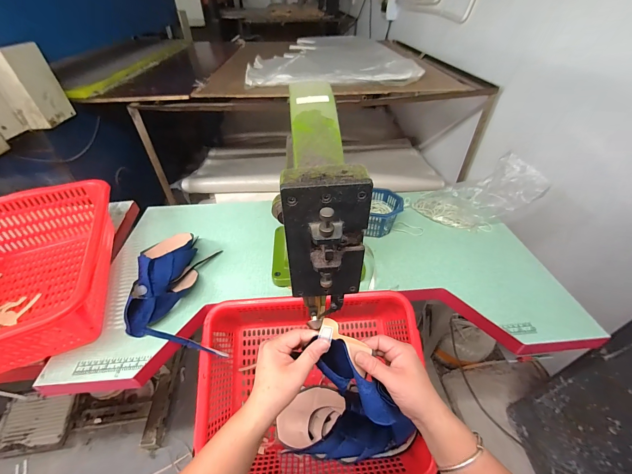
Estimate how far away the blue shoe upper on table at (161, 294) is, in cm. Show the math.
Opposite edges: (188, 233), (188, 347)
Actual span ≈ 23.6 cm
Span in the image = 347 - 233 = 114 px
Focal length ≈ 280 px
Depth = focal length × actual span / span in the image = 280 × 23.6 / 114 = 58.0 cm
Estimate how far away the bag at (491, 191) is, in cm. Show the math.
Opposite edges: (433, 220), (537, 169)
Actual span ≈ 31.2 cm
Span in the image = √((537 - 433)² + (220 - 169)²) = 116 px
Depth = focal length × actual span / span in the image = 280 × 31.2 / 116 = 75.3 cm
